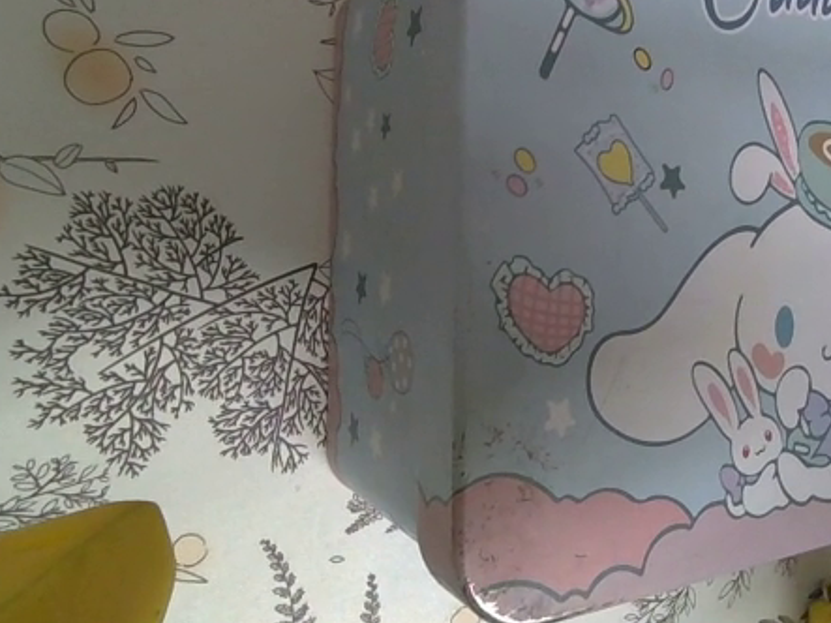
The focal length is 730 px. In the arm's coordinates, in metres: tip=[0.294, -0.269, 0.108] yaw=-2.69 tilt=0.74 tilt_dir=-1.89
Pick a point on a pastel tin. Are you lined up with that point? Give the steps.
Pastel tin: pixel (681, 297)
Spot straight below the gripper: (467, 499)
Gap right in the image ≈ 0.042 m
Gap up in the image ≈ 0.030 m
Image right, in the arm's axes = (cos(yaw), sin(yaw)) = (cos(-2.69), sin(-2.69)) = (-0.900, -0.436)
Image up, in the arm's axes = (-sin(yaw), cos(yaw)) = (0.436, -0.900)
Move = gap right × image right + gap up × image up = 0.042 × (-0.900, -0.436) + 0.030 × (0.436, -0.900) = (-0.025, -0.045) m
New position = tip + move = (0.294, -0.269) + (-0.025, -0.045) = (0.269, -0.314) m
Distance to move = √((-0.025)² + (-0.045)²) = 0.051 m
Lined up (within 0.02 m)? 0.051 ≥ 0.02, so no
